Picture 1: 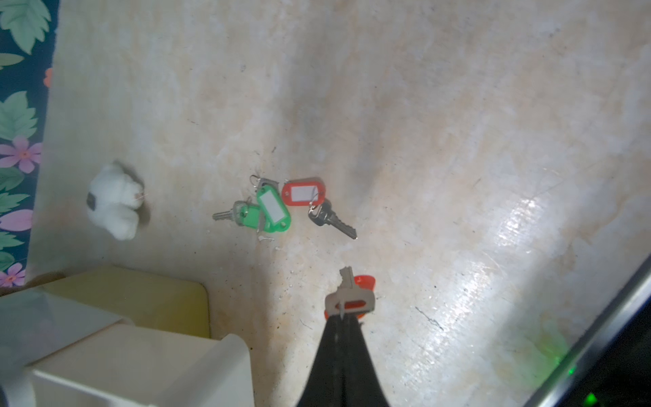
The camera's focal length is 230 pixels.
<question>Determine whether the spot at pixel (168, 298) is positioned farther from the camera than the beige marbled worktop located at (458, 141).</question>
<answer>Yep.</answer>
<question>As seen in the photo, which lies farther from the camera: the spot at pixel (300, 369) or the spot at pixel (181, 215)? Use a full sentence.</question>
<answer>Depth comparison of the spot at pixel (300, 369) and the spot at pixel (181, 215): the farther is the spot at pixel (181, 215).</answer>
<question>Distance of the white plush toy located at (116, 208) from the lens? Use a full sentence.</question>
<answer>The white plush toy located at (116, 208) is at a depth of 10.7 inches.</answer>
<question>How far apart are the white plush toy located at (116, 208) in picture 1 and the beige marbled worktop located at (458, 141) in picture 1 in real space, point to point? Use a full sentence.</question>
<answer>In the real scene, the white plush toy located at (116, 208) in picture 1 and the beige marbled worktop located at (458, 141) in picture 1 are separated by 14.8 inches, point to point.</answer>
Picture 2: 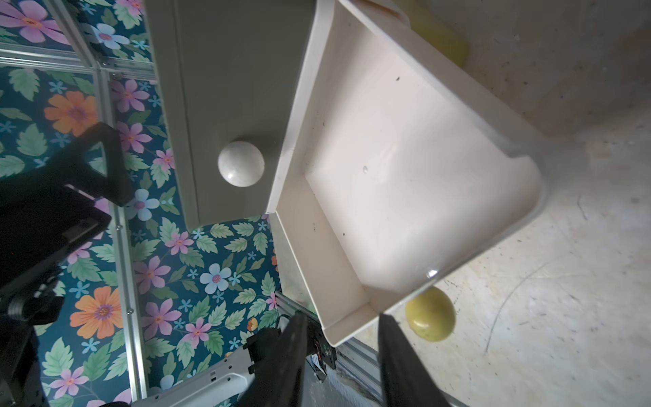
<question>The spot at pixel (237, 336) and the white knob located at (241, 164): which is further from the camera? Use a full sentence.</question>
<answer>Seen from the camera, of the spot at pixel (237, 336) and the white knob located at (241, 164) the further one is the spot at pixel (237, 336).</answer>
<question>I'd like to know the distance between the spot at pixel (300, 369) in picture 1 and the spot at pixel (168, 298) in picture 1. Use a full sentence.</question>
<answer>Between the spot at pixel (300, 369) in picture 1 and the spot at pixel (168, 298) in picture 1, the distance is 6.3 inches.</answer>
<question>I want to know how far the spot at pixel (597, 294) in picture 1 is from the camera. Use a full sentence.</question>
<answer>From where the picture was taken, the spot at pixel (597, 294) in picture 1 is about 6.4 inches away.</answer>
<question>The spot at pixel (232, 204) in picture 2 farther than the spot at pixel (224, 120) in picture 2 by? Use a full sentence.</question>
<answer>Depth-wise, the spot at pixel (232, 204) in picture 2 exceeds the spot at pixel (224, 120) in picture 2 by 2.5 inches.</answer>
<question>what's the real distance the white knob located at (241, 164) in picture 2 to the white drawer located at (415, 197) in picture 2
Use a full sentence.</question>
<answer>The Euclidean distance from the white knob located at (241, 164) in picture 2 to the white drawer located at (415, 197) in picture 2 measures 4.5 inches.</answer>
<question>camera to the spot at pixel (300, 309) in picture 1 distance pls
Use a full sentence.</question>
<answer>Looking through the camera, the spot at pixel (300, 309) in picture 1 is about 9.5 inches away.</answer>
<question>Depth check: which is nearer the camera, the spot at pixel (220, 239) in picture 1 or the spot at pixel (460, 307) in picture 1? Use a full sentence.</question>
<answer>Between the spot at pixel (220, 239) in picture 1 and the spot at pixel (460, 307) in picture 1, the lens is nearest to the spot at pixel (460, 307) in picture 1.</answer>
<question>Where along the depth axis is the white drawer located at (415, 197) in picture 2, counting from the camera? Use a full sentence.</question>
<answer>The depth of the white drawer located at (415, 197) in picture 2 is 5.9 inches.</answer>
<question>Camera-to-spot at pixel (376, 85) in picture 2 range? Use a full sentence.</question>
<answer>The estimated depth of the spot at pixel (376, 85) in picture 2 from the camera is 6.2 inches.</answer>
